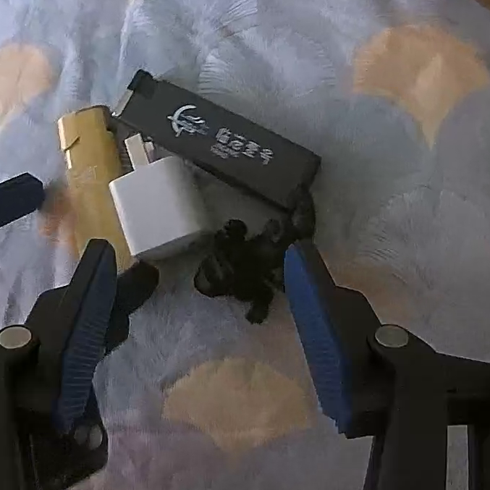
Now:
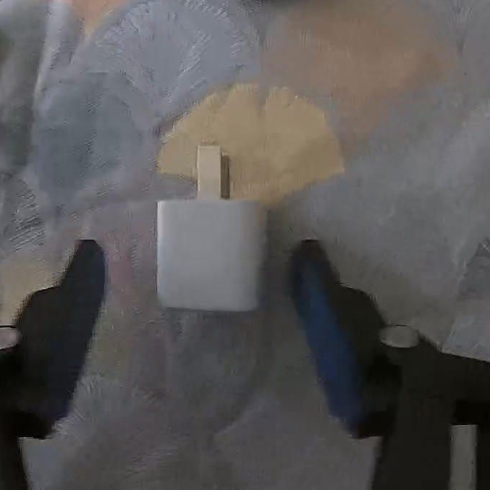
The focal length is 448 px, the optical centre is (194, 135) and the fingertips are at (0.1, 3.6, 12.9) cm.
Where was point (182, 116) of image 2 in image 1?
[181, 377]
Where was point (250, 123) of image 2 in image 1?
[239, 391]
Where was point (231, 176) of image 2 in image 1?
[221, 425]
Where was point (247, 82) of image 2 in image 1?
[236, 356]
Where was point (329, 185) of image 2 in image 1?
[297, 437]
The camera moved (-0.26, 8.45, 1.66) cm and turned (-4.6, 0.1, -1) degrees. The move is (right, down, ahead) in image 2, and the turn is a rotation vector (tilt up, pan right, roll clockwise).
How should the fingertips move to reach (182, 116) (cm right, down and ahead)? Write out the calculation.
Match in image 1: (181, 377)
Lens distortion: too large to triangulate
Depth by eye ≈ 14.2 cm
Right of the camera = (x − centre x) × depth / focal length = (182 − 194) × 14.2 / 448 = -0.4 cm
Down from the camera = (y − centre y) × depth / focal length = (116 − 135) × 14.2 / 448 = -0.6 cm
Offset = (right, down, depth) − fingertips = (-0.4, -0.6, 14.2) − (0.1, 3.6, 12.9) = (-0.5, -4.2, 1.3) cm
If I closed now, would that point be between the fingertips? no
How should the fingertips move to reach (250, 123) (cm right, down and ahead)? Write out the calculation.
Match in image 1: (239, 391)
Lens distortion: too large to triangulate
Depth by eye ≈ 13.5 cm
Right of the camera = (x − centre x) × depth / focal length = (250 − 194) × 13.5 / 448 = 1.7 cm
Down from the camera = (y − centre y) × depth / focal length = (123 − 135) × 13.5 / 448 = -0.4 cm
Offset = (right, down, depth) − fingertips = (1.7, -0.4, 13.5) − (0.1, 3.6, 12.9) = (1.6, -4.0, 0.6) cm
If I closed now, would that point be between the fingertips? no
